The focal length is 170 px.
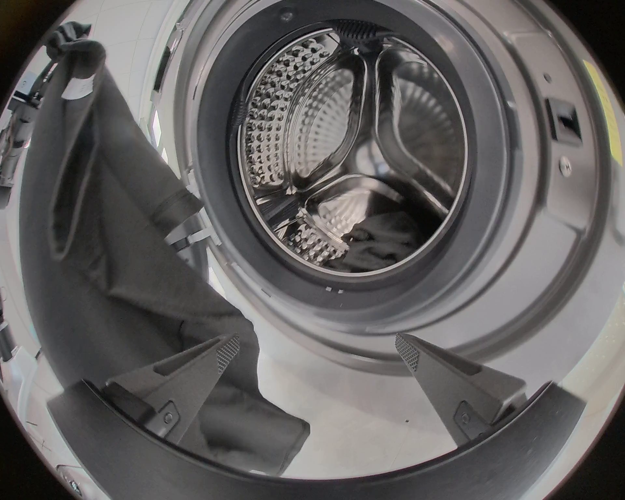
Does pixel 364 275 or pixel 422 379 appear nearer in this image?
pixel 422 379

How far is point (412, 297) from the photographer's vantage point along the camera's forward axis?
0.343 ft

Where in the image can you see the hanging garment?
(123, 260)

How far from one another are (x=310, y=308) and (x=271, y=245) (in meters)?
0.134

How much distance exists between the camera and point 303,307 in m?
0.195

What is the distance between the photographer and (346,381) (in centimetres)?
21.4

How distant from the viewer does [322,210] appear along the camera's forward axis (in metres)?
0.482

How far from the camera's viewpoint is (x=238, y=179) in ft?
0.844

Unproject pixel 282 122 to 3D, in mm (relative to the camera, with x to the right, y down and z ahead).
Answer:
(-84, -334, 380)

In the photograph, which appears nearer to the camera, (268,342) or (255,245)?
(255,245)

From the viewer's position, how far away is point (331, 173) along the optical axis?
399mm

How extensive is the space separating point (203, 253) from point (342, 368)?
0.929 feet

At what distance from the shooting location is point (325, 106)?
0.337 metres

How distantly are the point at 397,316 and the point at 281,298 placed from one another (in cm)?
14.6

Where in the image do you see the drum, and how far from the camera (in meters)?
(352, 149), 0.334 meters

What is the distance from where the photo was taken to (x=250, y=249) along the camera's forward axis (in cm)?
25.5

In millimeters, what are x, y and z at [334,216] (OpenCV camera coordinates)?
(57, -90, 472)

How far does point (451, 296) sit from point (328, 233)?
0.420m

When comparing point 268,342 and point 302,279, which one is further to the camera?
point 268,342
